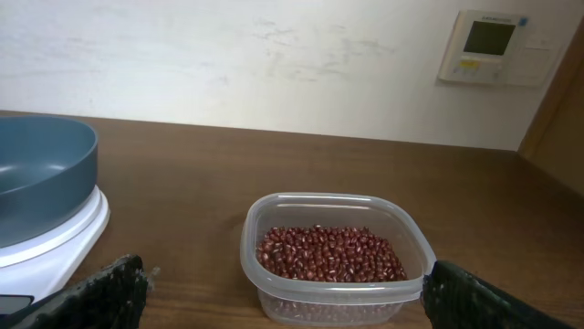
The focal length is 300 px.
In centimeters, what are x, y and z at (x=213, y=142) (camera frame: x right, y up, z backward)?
(-14.2, 4.1, -55.2)

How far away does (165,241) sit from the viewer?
0.327m

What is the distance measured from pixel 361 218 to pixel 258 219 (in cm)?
10.6

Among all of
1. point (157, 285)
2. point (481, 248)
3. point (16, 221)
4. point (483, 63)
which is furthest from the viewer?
point (483, 63)

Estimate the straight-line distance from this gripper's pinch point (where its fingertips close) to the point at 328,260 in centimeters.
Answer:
18.1

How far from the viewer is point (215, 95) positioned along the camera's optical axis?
58.7 centimetres

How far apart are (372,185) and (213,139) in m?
0.302

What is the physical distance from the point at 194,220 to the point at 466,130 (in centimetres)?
59.5

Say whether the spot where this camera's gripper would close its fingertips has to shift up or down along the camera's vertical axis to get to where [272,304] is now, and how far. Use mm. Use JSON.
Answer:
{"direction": "down", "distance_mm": 80}

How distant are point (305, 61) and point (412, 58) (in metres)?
0.207

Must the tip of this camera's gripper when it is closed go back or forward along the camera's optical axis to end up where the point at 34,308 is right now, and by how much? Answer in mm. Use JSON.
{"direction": "back", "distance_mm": 34}

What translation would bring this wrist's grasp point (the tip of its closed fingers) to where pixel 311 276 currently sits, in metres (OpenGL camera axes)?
(0.019, -0.059, -0.153)

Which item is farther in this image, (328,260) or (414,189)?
(414,189)

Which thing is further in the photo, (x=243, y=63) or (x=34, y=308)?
(x=243, y=63)

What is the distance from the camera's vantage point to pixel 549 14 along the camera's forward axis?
53.3 cm

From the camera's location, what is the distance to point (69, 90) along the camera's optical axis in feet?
1.870

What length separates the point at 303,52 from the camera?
55.3cm

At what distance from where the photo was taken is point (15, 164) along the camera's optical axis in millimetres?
331

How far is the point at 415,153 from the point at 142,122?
558 millimetres

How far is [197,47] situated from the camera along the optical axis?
0.542m

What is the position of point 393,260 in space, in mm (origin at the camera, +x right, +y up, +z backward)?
(99, -92, -280)

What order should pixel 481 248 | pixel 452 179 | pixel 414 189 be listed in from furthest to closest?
1. pixel 452 179
2. pixel 414 189
3. pixel 481 248

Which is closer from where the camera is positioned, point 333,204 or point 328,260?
point 328,260

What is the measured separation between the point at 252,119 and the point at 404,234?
0.414m

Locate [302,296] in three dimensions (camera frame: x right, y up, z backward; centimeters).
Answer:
(0.9, -9.4, -21.1)

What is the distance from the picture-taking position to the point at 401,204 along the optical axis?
440mm

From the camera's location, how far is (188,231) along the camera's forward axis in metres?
0.345
